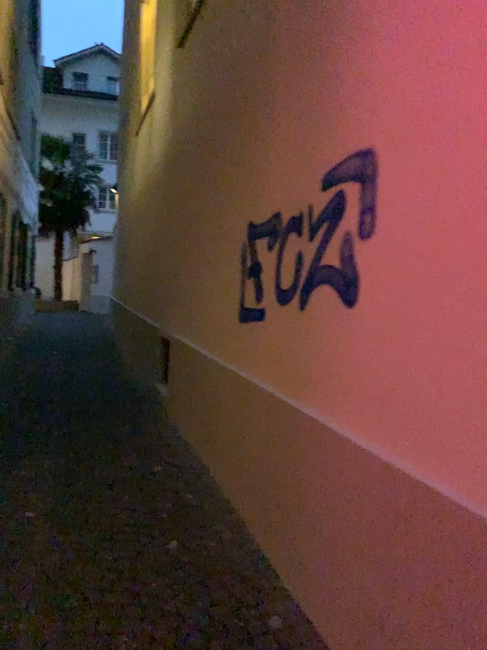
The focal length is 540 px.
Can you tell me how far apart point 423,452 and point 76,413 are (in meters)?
3.91

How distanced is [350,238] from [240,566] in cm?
156

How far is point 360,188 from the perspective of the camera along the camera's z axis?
1922mm

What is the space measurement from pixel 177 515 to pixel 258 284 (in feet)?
4.39

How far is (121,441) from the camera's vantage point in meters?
4.18

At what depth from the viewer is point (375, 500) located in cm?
169

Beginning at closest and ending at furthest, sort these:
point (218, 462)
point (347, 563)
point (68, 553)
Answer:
point (347, 563) → point (68, 553) → point (218, 462)

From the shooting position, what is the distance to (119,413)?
491cm

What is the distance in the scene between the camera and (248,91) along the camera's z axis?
3.18 meters

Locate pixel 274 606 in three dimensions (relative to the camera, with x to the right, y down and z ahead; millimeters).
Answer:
(127, 1165, 2178)

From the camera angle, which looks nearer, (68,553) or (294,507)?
(294,507)

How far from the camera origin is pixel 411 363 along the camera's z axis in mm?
1604

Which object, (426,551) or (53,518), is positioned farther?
(53,518)

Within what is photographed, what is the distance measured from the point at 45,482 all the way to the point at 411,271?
274 centimetres

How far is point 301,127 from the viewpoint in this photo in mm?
2438

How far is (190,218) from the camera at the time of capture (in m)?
4.53

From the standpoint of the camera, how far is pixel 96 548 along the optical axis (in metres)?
2.62

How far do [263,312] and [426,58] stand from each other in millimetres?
1507

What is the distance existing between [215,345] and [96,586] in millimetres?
1707

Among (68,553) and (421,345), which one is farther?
(68,553)

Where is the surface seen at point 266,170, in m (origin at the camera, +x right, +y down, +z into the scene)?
(0.13, -0.79, 2.87)

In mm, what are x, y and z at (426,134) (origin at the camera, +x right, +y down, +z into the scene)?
(531, -529, 1560)

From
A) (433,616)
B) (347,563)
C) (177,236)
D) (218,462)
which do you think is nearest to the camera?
(433,616)
